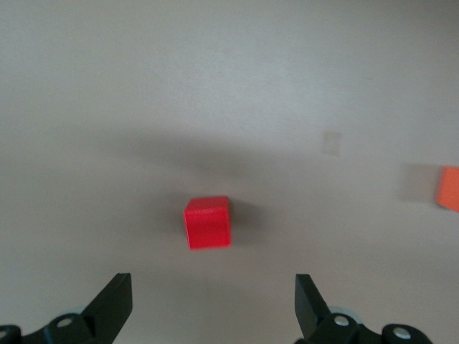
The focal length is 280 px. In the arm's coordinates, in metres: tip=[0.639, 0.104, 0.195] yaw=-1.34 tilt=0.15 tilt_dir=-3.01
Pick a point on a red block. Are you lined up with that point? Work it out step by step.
Red block: pixel (208, 225)
Spot straight below the gripper: (225, 189)
Gap right in the image ≈ -0.019 m
Gap up in the image ≈ -0.026 m
Image right, in the arm's axes = (cos(yaw), sin(yaw)) = (cos(-1.34), sin(-1.34)) = (0.229, -0.973)
Image up, in the arm's axes = (-sin(yaw), cos(yaw)) = (0.973, 0.229)
Move = gap right × image right + gap up × image up = -0.019 × (0.229, -0.973) + (-0.026) × (0.973, 0.229) = (-0.030, 0.013) m
New position = tip + move = (0.639, 0.104) + (-0.030, 0.013) = (0.609, 0.117) m
Distance to move = √((-0.030)² + 0.013²) = 0.033 m
Lined up (within 0.02 m)? 0.033 ≥ 0.02, so no
